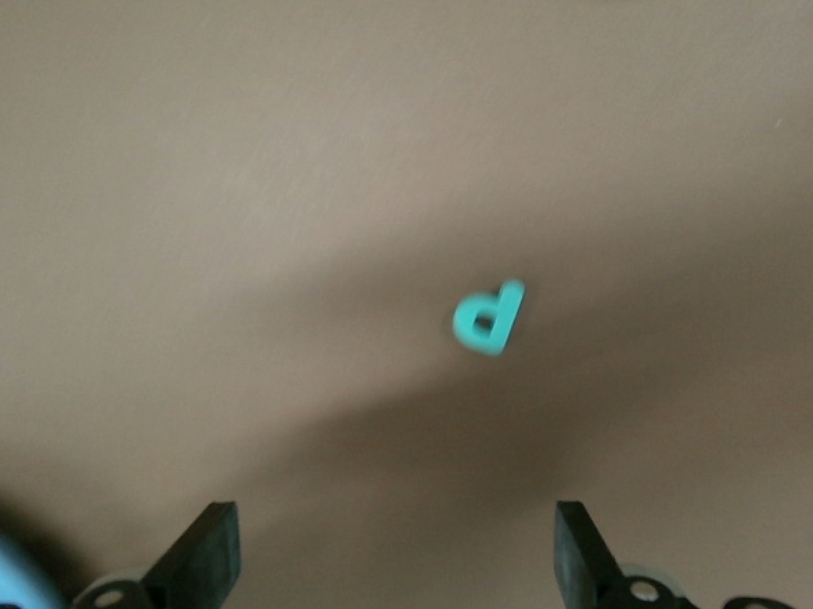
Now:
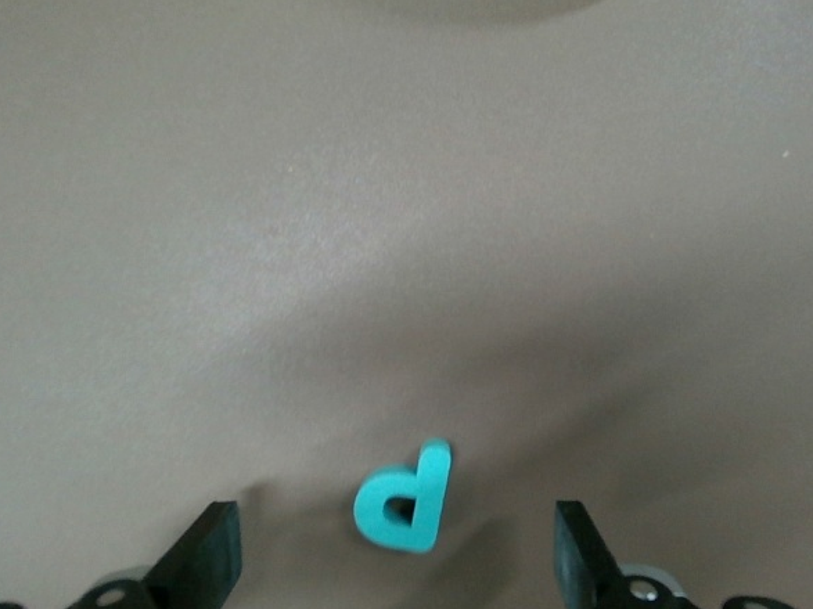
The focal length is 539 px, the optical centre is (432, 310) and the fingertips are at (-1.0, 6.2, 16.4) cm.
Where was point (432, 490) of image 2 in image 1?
[508, 312]
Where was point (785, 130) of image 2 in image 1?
[781, 107]
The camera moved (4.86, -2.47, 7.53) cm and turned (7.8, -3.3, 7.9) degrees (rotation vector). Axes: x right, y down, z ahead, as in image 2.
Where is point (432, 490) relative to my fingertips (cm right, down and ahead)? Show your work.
Same point in image 1: (508, 312)
Lens distortion: small
Corrected for the turn = (508, 312) rotated by (-7.8, 3.3, -7.9) degrees = (545, 373)
Shift in y = 373 − 490 = -117 px
Pixels from centre = 373 − 310 = 63 px
Depth = (focal length × move down − pixels from centre × move ahead) ÷ shift = (539 × (-2.47) − 63 × 7.53) ÷ (-117) = (-1331.33 − 474.39) ÷ (-117) = -1805.72 ÷ (-117) = 15.4 cm
Right of the camera = (x − centre x) × depth ÷ focal length = (432 − 432) × 15.4 ÷ 539 = 0.0 cm
Down from the camera = (y − centre y) × depth ÷ focal length = (490 − 310) × 15.4 ÷ 539 = 5.1 cm
Offset = (right, down, depth) − fingertips = (0.0, 5.1, 15.4) − (-1.0, 6.2, 16.4) = (1.0, -1.1, -1.0) cm
Would the fingertips close on that exact spot? maybe
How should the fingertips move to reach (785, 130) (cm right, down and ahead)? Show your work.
Same point in image 1: (781, 107)
Lens distortion: small
Corrected for the turn = (781, 107) rotated by (-7.8, 3.3, -7.9) degrees = (782, 134)
Shift in y = 134 − 130 = 4 px, too small to triangulate
Depth ≈ 16.7 cm
Right of the camera ≈ 11.1 cm
Down from the camera ≈ -5.7 cm
Offset = (right, down, depth) − fingertips = (11.1, -5.7, 16.7) − (-1.0, 6.2, 16.4) = (12.1, -11.9, 0.3) cm
Would the fingertips close on that exact spot? no
